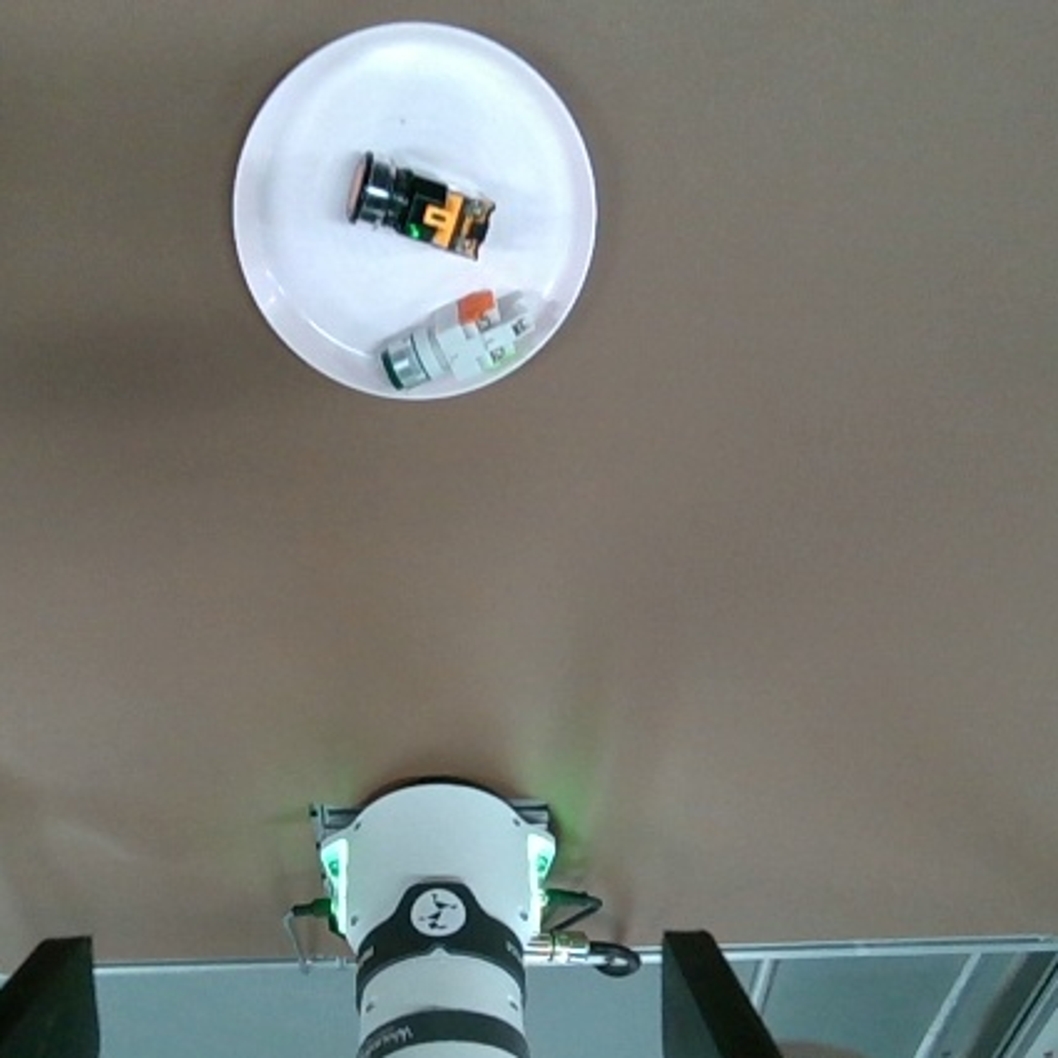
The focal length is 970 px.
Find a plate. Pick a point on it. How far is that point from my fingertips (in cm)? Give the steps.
Where the fingertips would meet: pixel (377, 952), depth ~ 16.4 cm
Plate: pixel (426, 98), depth ~ 46.1 cm
Forward = object depth - fingertip depth = 46.1 - 16.4 = 29.7 cm
Right of the fingertips ~ 0.4 cm
Down from the fingertips ~ -30.2 cm
Total distance = sqrt(forward**2 + right**2 + down**2) = sqrt(29.7**2 + 0.4**2 + (-30.2)**2) = 42.4 cm
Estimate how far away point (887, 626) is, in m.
0.661
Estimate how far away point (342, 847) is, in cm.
75.8
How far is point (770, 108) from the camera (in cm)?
47.2
